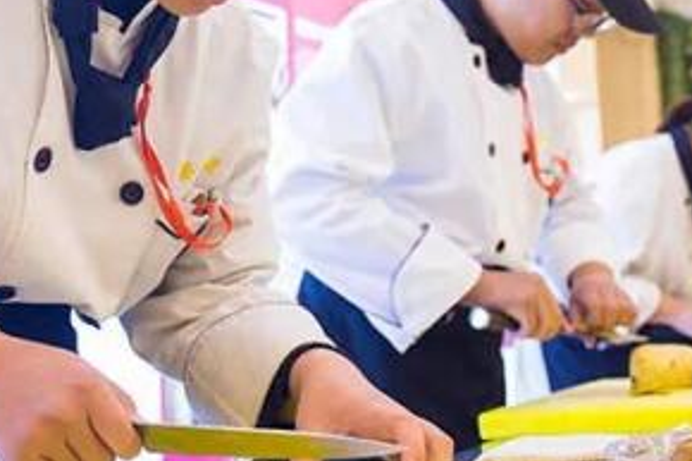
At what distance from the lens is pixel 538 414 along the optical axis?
1.75m

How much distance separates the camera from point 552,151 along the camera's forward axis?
2854mm

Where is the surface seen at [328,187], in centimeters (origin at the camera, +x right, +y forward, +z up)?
(-3, 239, 7)

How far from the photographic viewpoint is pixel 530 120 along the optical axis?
274 cm

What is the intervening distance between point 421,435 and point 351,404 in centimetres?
10

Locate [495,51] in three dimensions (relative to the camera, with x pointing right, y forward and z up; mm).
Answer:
(267, 2602, 320)

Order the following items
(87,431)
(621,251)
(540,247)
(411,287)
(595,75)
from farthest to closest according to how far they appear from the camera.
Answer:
1. (595,75)
2. (621,251)
3. (540,247)
4. (411,287)
5. (87,431)

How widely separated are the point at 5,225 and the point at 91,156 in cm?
11

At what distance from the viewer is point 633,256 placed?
3.57 m

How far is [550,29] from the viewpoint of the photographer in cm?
252

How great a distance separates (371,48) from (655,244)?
139 cm

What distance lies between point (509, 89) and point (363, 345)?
55 cm

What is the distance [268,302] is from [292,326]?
0.05m

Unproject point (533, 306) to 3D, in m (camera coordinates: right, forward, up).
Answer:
(0.29, 2.27, -0.12)

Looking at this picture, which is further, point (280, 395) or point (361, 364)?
point (361, 364)

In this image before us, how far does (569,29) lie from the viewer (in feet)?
8.26

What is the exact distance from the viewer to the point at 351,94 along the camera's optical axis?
2417 millimetres

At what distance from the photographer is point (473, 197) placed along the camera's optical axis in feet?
8.15

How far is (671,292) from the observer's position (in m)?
3.69

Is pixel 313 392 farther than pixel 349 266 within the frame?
No

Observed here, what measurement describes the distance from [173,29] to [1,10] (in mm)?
167

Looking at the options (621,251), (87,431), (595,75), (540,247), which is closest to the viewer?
(87,431)

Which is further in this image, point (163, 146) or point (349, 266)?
point (349, 266)
